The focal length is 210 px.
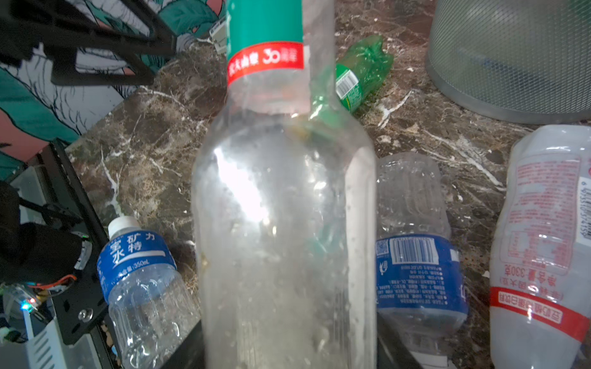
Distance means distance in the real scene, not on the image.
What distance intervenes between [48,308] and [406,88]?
549 mm

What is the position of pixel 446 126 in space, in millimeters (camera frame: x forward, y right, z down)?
(264, 181, -65)

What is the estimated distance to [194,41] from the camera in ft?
1.63

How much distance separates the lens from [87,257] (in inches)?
10.62

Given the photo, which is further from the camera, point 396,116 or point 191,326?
point 396,116

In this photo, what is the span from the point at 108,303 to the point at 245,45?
0.25 m

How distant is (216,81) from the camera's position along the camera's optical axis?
41.0 centimetres

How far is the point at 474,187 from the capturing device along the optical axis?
22.6 centimetres

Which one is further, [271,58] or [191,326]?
[191,326]

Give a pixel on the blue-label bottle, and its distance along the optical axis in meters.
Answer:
[136,267], 0.196 meters

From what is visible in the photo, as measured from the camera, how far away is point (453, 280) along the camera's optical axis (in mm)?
143

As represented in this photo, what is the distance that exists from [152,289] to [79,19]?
190mm

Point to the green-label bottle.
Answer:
[285, 208]

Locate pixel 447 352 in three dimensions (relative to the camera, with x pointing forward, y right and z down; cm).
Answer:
(16.9, 12.1, 12.6)

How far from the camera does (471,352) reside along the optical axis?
0.17 metres

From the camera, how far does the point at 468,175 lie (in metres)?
0.23

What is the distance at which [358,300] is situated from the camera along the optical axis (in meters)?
0.06

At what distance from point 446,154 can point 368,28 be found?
26.2cm

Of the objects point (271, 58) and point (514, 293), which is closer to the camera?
point (271, 58)

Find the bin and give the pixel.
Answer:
(515, 53)
